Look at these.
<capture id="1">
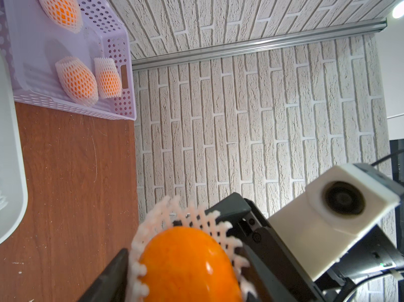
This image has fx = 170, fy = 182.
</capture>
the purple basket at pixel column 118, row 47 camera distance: 49.0 centimeters
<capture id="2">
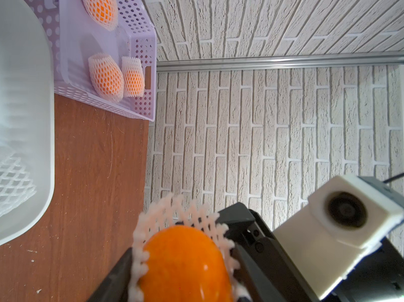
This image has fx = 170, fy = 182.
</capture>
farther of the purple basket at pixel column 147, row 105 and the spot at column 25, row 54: The purple basket at pixel column 147, row 105
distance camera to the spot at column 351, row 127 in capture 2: 67.1 centimeters
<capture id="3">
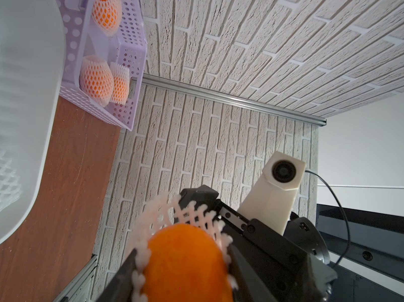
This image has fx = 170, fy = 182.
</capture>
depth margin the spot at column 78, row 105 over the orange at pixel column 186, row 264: 26.2 centimeters
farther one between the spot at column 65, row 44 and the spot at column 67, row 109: The spot at column 67, row 109
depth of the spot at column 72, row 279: 44.6 centimeters
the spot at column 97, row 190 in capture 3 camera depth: 51.8 centimeters
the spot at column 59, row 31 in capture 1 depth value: 34.3 centimeters
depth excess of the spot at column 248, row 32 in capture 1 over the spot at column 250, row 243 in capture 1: 50.4 centimeters
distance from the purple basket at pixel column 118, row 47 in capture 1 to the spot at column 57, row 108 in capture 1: 28.0 centimeters
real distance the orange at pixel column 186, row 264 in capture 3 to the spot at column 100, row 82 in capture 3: 37.6 centimeters
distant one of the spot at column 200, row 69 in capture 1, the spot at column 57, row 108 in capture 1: The spot at column 200, row 69 in capture 1
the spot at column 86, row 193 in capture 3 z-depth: 44.5 centimeters
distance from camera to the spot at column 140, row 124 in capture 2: 59.8 centimeters
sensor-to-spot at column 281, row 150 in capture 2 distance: 68.4 centimeters
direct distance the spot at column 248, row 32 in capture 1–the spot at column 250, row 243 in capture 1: 69.7 centimeters
